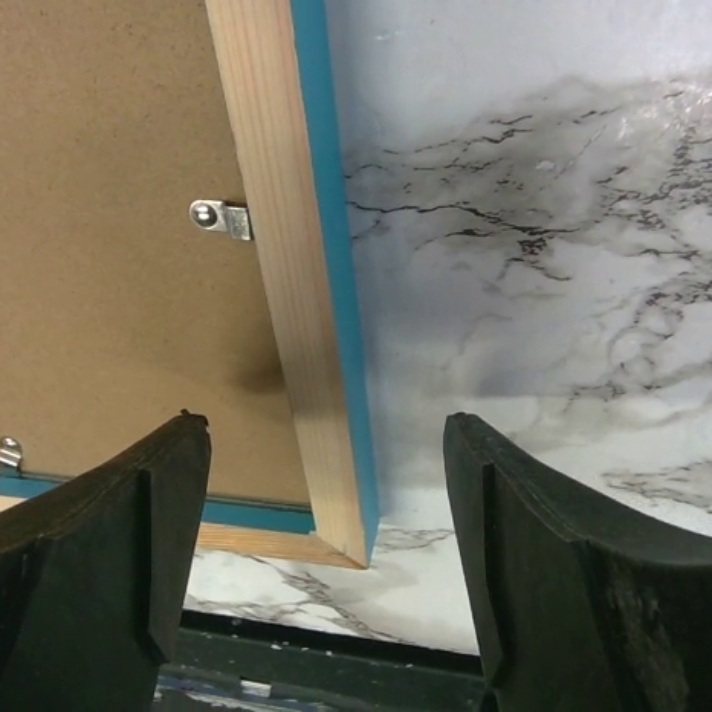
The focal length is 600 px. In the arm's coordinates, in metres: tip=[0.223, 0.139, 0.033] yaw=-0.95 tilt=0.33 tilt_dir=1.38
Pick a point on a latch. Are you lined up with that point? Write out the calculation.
Latch: pixel (219, 216)
Going straight down, the gripper lands at: (327, 426)
Error right in the image ≈ -0.025 m
Error up in the image ≈ 0.050 m
Image right, in the arm's axes = (cos(yaw), sin(yaw)) = (cos(-0.95), sin(-0.95)) = (0.582, -0.813)
Image up, in the arm's axes = (-sin(yaw), cos(yaw)) = (0.813, 0.582)
Move = error right × image right + error up × image up = -0.025 × (0.582, -0.813) + 0.050 × (0.813, 0.582) = (0.026, 0.049) m
Goal = tip + move = (0.223, 0.139) + (0.026, 0.049) = (0.249, 0.188) m
Distance to move = √(0.026² + 0.049²) = 0.055 m
Lined up (within 0.02 m)? 0.055 ≥ 0.02, so no
